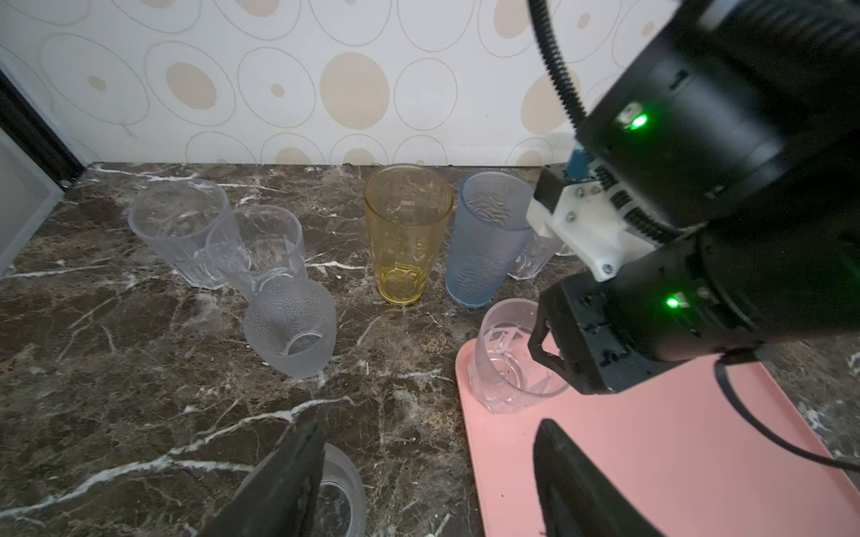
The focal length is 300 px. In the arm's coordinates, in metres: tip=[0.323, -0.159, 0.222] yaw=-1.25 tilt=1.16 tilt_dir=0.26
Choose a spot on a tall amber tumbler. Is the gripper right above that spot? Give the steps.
Tall amber tumbler: pixel (401, 232)
Spot straight below the gripper: (388, 502)
Gap right in the image ≈ -0.007 m, after correcting for the viewing angle (in raw pixels, the point is right of the landing spot)
Gap up in the image ≈ 0.168 m
Image right, in the arm's axes = (cos(yaw), sin(yaw)) = (cos(-1.25), sin(-1.25)) = (0.315, -0.949)
Image up, in the arm's axes = (-sin(yaw), cos(yaw)) = (0.949, 0.315)
Move = gap right · image right + gap up · image up = -0.007 · (0.315, -0.949) + 0.168 · (0.949, 0.315) = (0.157, 0.060) m
Goal = tip + move = (0.323, -0.159) + (0.157, 0.060) = (0.480, -0.099) m
Distance to move = √(0.157² + 0.060²) = 0.168 m
Lined up (within 0.02 m)? 0.168 ≥ 0.02, so no
